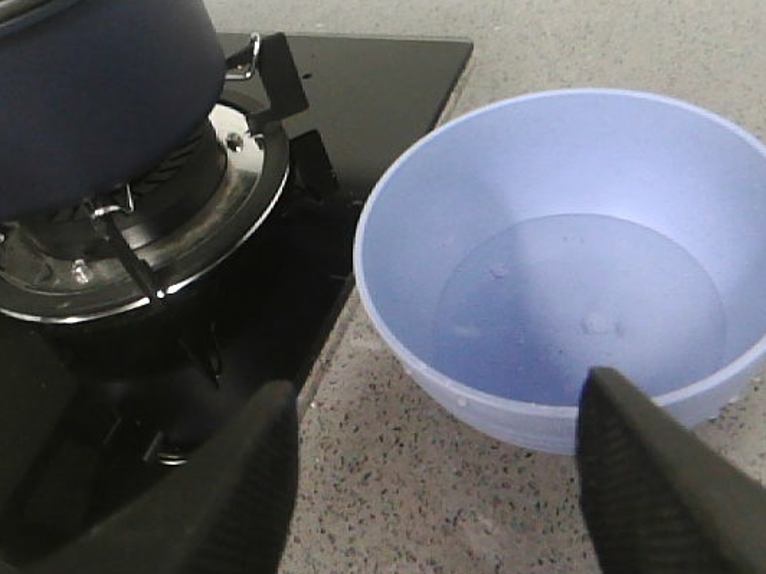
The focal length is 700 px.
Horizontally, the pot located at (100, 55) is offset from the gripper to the left.
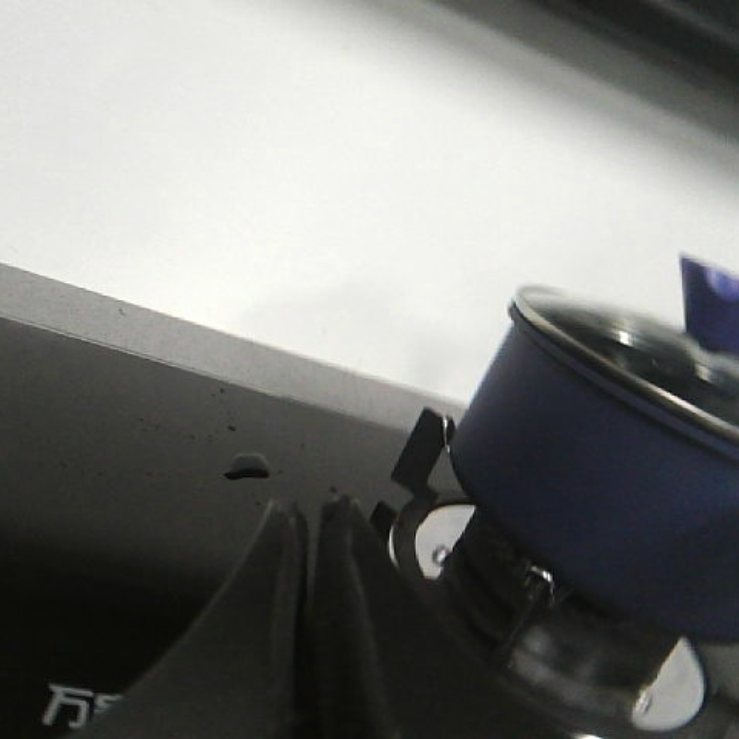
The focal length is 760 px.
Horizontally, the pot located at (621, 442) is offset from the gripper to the right.
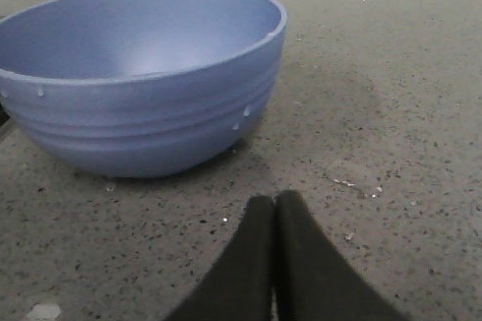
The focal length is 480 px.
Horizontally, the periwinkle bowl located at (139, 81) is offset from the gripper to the left.
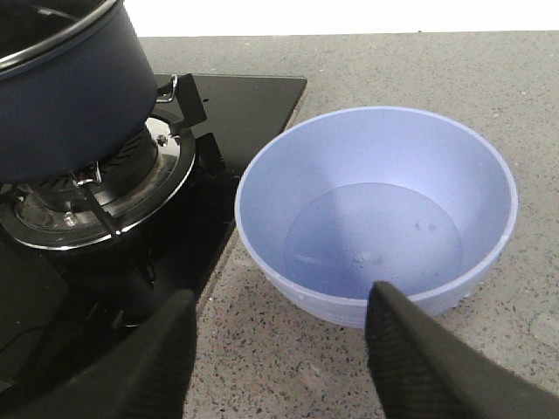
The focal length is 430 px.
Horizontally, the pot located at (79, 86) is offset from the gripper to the left.
